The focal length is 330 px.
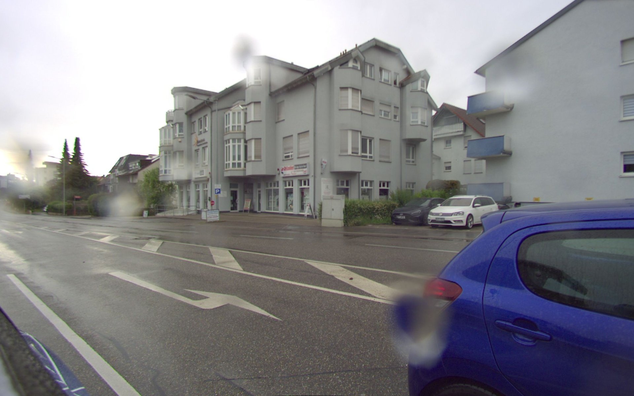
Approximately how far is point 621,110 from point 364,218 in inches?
518

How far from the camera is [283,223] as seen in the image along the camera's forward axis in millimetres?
20032

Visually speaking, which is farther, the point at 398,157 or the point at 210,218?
the point at 398,157

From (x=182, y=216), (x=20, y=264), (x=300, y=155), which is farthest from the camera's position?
(x=182, y=216)

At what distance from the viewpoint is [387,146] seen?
87.0 feet

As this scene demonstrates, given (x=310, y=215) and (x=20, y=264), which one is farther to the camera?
(x=310, y=215)

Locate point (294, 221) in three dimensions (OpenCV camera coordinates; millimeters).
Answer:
(-1129, 1530, 21031)

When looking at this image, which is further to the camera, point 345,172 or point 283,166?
point 283,166

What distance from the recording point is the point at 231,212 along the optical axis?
29575 mm

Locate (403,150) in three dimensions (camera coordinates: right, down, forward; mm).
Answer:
(7636, -3808, 27619)

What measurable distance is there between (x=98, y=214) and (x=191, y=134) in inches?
689

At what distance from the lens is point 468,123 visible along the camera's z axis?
37.1 m

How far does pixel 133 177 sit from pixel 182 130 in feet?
97.2

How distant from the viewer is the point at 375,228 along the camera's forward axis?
15.4 metres

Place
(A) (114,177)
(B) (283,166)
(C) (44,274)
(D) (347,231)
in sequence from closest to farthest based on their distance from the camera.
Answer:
(C) (44,274) → (D) (347,231) → (B) (283,166) → (A) (114,177)

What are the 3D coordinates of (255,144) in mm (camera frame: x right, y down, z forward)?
(-4405, -3969, 25730)

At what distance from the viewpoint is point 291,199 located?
988 inches

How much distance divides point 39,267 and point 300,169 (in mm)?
16637

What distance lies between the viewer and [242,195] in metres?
30.0

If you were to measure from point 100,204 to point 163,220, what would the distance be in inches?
636

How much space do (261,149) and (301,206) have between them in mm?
5503

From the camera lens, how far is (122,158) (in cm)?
7557

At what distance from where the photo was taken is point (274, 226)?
18.5 m
